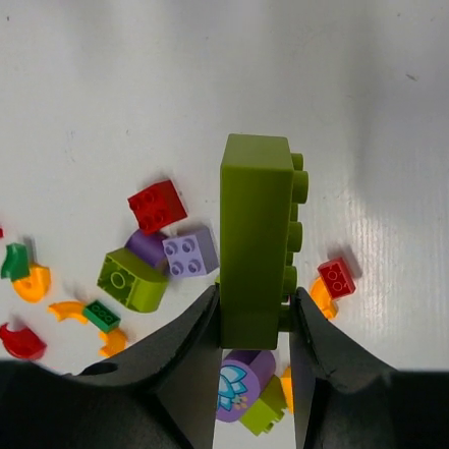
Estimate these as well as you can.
If this photo is mirrored horizontally, which side of the loose bricks located at x=158, y=259 will the long lime brick located at x=256, y=239 be on, right or left? left
After mirroring the image horizontally, which of the two has the larger x coordinate, the loose bricks located at x=158, y=259 or the long lime brick located at x=256, y=239? the loose bricks
